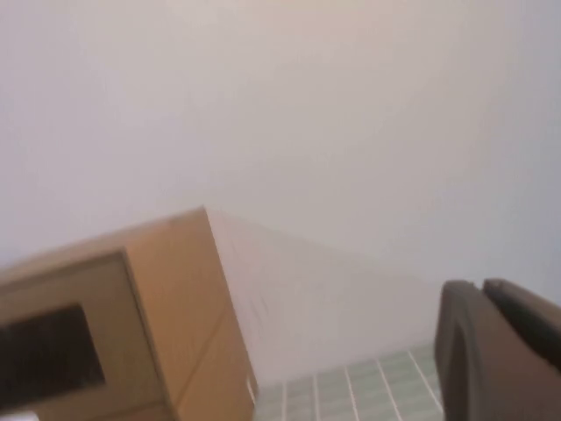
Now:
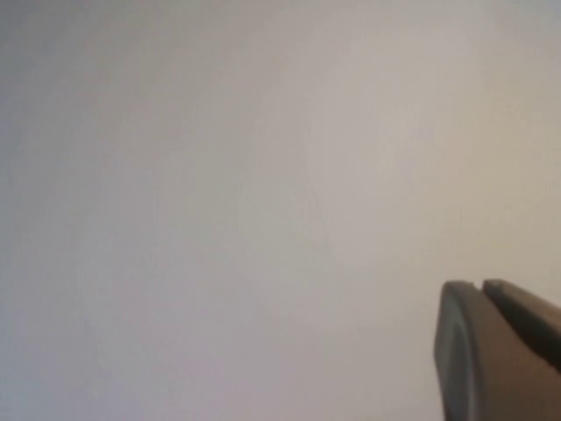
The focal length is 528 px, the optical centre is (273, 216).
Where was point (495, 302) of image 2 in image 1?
on the gripper
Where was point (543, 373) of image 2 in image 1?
on the gripper
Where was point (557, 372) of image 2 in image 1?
on the gripper
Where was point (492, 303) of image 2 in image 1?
on the gripper
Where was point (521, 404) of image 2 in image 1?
on the gripper
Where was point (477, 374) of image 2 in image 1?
on the gripper
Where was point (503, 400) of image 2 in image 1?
on the gripper
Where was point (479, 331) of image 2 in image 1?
on the gripper
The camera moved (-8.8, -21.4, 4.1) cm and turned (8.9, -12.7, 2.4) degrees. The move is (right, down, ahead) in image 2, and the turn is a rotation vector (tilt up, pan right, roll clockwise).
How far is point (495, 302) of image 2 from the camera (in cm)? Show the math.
In image 1: it moves with the camera, so can't triangulate
Estimated depth ≈ 10.2 cm
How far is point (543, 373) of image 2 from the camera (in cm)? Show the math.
In image 1: it moves with the camera, so can't triangulate
Estimated depth ≈ 7.9 cm
